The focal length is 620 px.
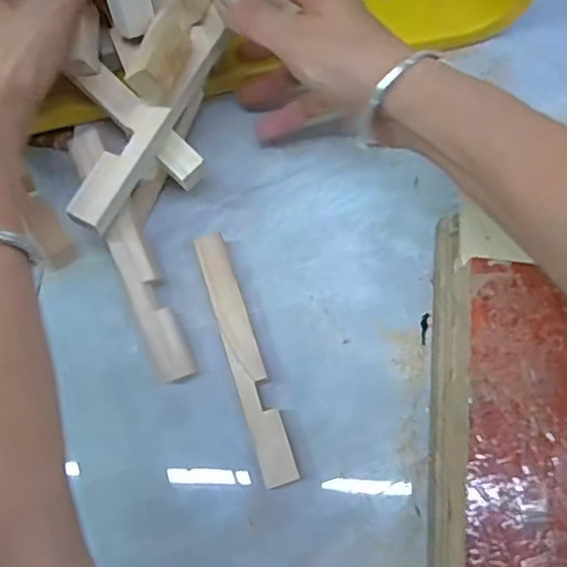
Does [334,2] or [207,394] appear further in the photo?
[207,394]

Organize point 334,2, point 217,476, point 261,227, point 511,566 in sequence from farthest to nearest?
1. point 261,227
2. point 217,476
3. point 334,2
4. point 511,566

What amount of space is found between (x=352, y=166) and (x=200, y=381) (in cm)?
16.9

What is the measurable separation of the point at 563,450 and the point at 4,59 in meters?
0.33

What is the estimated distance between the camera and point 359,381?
1.214 ft

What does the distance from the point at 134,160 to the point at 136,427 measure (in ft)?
0.49

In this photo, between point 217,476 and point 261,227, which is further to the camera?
point 261,227

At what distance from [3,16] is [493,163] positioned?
24.6 centimetres

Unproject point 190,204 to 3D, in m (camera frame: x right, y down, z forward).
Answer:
(-0.060, -0.050, 0.398)

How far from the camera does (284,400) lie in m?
0.36

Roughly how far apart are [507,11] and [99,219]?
0.29 meters

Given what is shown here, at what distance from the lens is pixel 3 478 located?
8.25 inches

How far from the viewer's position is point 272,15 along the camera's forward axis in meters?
0.32

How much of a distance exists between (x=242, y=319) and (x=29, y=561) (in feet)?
0.60

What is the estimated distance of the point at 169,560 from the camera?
33.5 cm

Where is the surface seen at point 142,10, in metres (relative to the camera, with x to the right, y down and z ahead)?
(-0.078, -0.150, 0.342)

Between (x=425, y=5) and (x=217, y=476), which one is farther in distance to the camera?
(x=425, y=5)

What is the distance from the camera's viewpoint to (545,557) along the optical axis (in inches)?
11.29

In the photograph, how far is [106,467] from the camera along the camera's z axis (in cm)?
34.6

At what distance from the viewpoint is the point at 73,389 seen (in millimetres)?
359

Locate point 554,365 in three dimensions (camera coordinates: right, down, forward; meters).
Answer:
(0.136, 0.041, 0.312)

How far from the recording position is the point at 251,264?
15.28 inches

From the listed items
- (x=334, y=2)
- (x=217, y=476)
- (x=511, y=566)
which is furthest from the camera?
(x=217, y=476)
